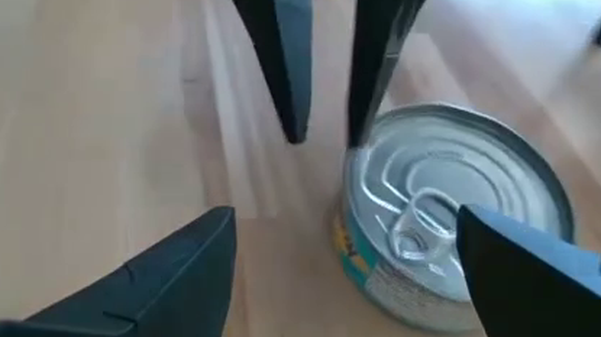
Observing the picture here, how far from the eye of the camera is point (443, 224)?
163 mm

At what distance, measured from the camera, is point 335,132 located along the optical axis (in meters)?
0.222

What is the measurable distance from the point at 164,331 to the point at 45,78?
19.4 cm

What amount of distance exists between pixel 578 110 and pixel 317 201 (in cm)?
16.3

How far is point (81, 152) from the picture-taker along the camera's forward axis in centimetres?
19.8

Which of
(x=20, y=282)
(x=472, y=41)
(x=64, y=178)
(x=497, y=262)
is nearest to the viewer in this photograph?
(x=497, y=262)

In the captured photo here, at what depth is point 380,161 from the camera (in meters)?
0.172

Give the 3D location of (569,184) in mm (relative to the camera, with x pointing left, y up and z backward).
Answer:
(-128, -7, -221)

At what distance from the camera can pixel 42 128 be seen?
0.203 m

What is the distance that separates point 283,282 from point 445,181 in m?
0.070

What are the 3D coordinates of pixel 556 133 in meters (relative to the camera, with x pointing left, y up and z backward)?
(-0.133, 0.018, -0.241)

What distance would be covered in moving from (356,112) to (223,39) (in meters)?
0.129

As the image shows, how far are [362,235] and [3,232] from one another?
0.129 m

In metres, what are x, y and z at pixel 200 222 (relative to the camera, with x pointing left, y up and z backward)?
(0.020, -0.011, -0.096)

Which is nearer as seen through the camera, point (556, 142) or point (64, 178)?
point (64, 178)

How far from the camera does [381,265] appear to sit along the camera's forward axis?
0.156 meters

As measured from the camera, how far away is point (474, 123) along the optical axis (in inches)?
7.18

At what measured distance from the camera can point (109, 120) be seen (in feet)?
0.689

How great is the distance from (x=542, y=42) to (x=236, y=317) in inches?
9.95

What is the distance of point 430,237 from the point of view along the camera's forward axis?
15.8cm

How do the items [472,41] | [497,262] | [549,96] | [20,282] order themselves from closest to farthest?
[497,262] → [20,282] → [549,96] → [472,41]

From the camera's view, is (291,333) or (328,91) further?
(328,91)

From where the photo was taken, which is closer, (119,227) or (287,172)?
(119,227)
